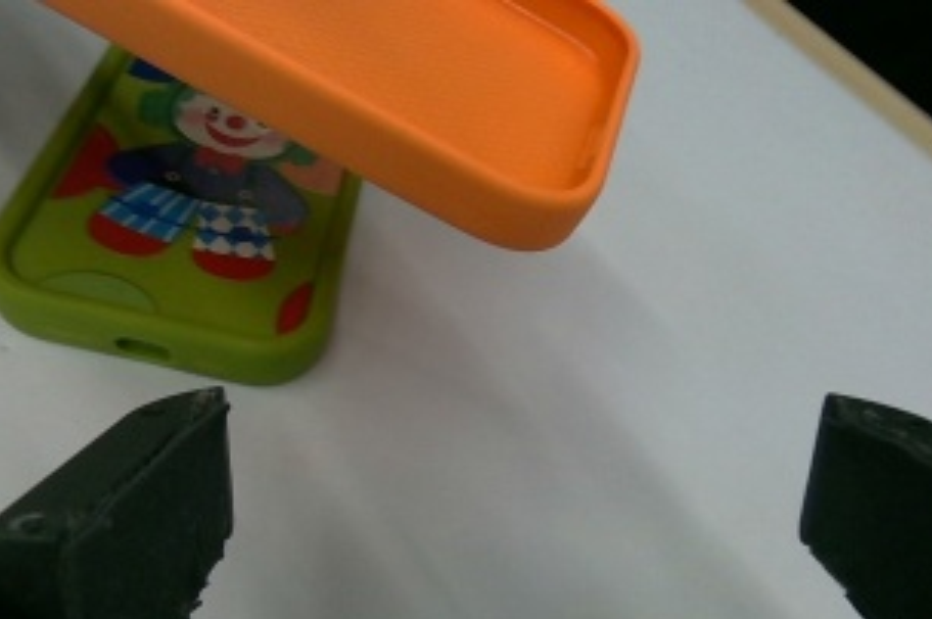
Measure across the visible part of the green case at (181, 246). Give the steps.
True span ≈ 7.8 cm
Opposite edges: (31, 169), (331, 323)
Span in pixels = √((331 - 31)² + (323 - 169)²) = 337 px
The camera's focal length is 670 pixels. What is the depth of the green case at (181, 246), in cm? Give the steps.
Distance from the camera = focal length · true span / span in pixels = 670 · 7.8 / 337 = 15.5 cm
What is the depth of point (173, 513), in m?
0.072
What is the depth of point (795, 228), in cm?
24.6
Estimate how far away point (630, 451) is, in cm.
17.3
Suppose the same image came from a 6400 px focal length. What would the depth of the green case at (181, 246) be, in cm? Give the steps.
Distance from the camera = focal length · true span / span in pixels = 6400 · 7.8 / 337 = 148.1 cm
